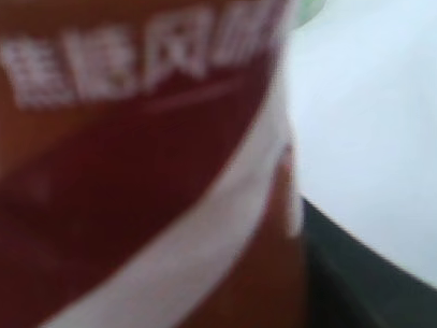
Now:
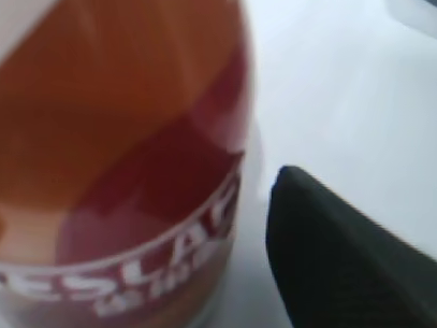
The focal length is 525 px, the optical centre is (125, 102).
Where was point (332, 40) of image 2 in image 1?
[388, 203]
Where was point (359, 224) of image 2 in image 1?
on the gripper
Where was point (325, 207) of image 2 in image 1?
on the gripper
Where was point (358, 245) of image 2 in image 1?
on the gripper
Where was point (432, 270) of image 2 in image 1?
on the gripper
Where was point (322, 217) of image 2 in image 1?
on the gripper
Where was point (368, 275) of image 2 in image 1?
on the gripper
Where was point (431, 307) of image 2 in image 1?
on the gripper
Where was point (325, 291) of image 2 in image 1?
on the gripper
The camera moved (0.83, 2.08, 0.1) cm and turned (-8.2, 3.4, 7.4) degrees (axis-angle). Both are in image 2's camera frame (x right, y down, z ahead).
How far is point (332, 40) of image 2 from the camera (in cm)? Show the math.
Same point in image 1: (388, 203)
Lens distortion: small
With the camera's turn undone = (388, 203) rotated by (8.2, -3.4, -7.4) degrees = (353, 94)
Shift in y = 94 - 40 = 54 px
Pixels from centre = 94 - 102 = -8 px
Depth = (focal length * move down - pixels from centre * move ahead) / shift = (525 * 2.08 - (-8) * 0.1) / 54 = (1092 - (-0.8)) / 54 = 1092.8 / 54 = 20.2 cm
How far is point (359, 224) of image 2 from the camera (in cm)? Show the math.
Same point in image 1: it moves with the camera, so can't triangulate
Estimated depth ≈ 9.3 cm
